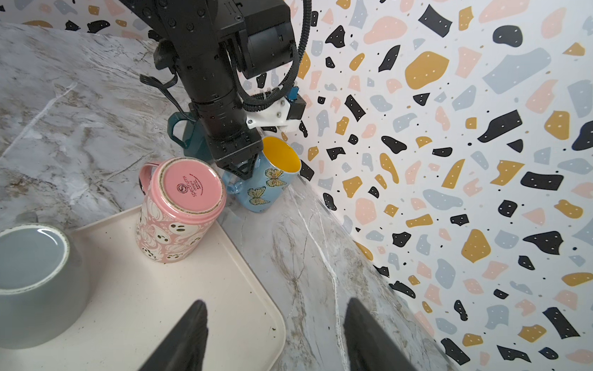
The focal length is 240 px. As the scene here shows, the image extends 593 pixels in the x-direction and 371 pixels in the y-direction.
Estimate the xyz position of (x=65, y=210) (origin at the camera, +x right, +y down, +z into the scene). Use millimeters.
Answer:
(-293, 29, 279)

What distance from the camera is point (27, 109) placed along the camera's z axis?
0.314 m

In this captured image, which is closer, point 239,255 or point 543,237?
point 239,255

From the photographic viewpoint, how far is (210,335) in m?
0.299

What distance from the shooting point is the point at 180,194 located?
0.253 meters

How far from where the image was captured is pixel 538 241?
0.439 m

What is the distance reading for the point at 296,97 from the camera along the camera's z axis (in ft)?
1.138

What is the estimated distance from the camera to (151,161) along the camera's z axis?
1.265 ft

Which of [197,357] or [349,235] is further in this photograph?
[349,235]

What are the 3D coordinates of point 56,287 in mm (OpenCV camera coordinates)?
(-190, 75, 175)

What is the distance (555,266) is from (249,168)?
527mm

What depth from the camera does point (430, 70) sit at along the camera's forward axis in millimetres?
439

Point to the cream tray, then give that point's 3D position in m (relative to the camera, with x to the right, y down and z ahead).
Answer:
[128,314], at (-0.193, 0.137, 0.261)

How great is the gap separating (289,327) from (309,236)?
17.5cm

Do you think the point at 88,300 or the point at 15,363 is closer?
the point at 15,363

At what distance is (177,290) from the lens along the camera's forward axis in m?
0.304

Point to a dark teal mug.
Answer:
[199, 145]

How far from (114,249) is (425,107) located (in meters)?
0.543

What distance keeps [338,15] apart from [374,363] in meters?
0.559
